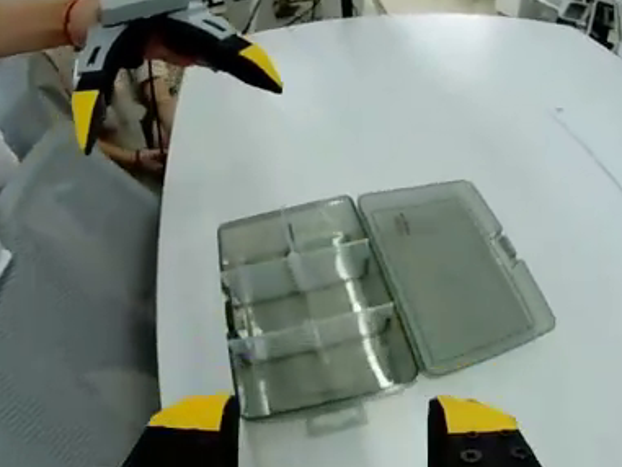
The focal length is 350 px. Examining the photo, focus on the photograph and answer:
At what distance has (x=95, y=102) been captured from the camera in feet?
0.60

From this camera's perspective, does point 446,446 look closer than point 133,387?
Yes

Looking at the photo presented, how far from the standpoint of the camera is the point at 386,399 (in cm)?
22.1

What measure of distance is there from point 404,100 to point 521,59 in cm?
35.1

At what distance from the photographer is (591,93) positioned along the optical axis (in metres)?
0.46

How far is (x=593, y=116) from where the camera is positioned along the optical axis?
1.357ft

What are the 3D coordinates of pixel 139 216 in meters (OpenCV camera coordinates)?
(-0.187, -0.020, 0.345)

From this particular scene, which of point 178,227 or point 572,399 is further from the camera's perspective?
point 178,227

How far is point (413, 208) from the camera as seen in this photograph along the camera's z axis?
291 millimetres

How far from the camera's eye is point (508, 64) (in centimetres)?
52.4

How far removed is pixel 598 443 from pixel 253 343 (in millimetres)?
280

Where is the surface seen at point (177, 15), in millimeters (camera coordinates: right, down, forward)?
(-115, -183, 233)

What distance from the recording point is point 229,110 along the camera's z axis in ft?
1.58

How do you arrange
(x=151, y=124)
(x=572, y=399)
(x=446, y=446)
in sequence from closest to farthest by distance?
(x=446, y=446) → (x=572, y=399) → (x=151, y=124)

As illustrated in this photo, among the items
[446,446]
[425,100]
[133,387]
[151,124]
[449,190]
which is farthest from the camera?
[151,124]

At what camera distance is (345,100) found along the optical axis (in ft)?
1.51

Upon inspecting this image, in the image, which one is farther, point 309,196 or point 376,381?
point 309,196

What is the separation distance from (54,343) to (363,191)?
12.44 inches

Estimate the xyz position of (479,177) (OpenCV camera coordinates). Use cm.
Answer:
(18.3, -6.3, 34.4)

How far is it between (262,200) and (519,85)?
0.47 m

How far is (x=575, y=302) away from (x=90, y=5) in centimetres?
51.7

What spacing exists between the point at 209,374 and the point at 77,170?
0.759 ft

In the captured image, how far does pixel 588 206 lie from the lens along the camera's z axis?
11.90 inches
